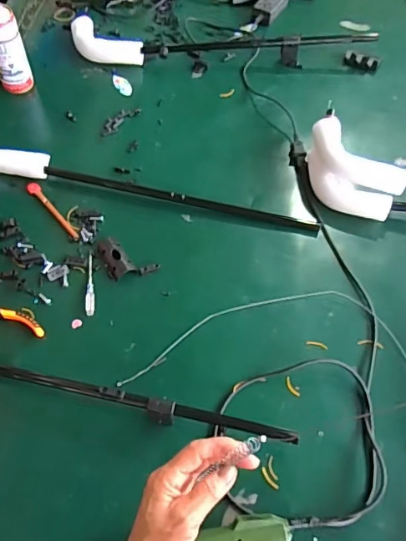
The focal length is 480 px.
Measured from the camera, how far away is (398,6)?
125.5 centimetres

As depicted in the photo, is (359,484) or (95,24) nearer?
(359,484)

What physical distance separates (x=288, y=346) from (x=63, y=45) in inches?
34.52

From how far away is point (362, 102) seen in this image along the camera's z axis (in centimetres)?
108.5

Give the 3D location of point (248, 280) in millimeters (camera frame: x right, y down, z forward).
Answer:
(77, 18, 819)

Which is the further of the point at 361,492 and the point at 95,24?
the point at 95,24

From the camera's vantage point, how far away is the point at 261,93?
1.07m

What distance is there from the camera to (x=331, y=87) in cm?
110.0

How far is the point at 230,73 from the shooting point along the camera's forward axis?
109.4 cm

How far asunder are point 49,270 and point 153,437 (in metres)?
0.33

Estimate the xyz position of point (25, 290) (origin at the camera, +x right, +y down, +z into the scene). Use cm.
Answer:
(-29.5, 3.4, 79.8)

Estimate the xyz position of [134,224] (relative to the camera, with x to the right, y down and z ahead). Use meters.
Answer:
(-0.122, -0.083, 0.867)

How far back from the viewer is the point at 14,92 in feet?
3.42

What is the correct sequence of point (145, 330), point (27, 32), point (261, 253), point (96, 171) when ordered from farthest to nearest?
1. point (27, 32)
2. point (96, 171)
3. point (261, 253)
4. point (145, 330)

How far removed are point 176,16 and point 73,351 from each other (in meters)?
0.88

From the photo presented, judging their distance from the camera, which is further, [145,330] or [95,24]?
[95,24]

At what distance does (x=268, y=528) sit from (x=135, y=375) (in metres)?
0.28

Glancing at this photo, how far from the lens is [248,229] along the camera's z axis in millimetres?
875

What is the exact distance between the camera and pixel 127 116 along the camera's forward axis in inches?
40.29

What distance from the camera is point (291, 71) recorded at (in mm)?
1116

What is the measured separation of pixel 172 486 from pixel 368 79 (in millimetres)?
1013

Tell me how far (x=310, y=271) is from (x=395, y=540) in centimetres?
41.1

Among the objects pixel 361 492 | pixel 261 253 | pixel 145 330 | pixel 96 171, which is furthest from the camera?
pixel 96 171
